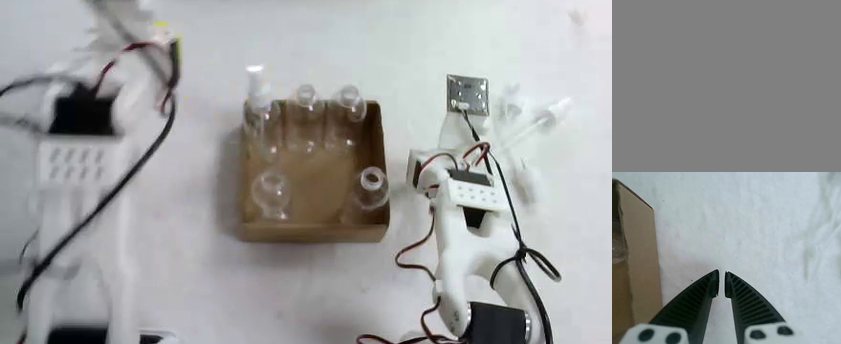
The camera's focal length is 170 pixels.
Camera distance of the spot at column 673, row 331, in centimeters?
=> 7.3 centimetres
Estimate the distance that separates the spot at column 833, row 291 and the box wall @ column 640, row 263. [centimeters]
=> 16.9 centimetres
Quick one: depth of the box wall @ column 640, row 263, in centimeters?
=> 12.0 centimetres
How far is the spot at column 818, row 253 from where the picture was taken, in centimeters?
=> 15.9 centimetres
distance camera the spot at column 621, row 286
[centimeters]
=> 15.6 centimetres
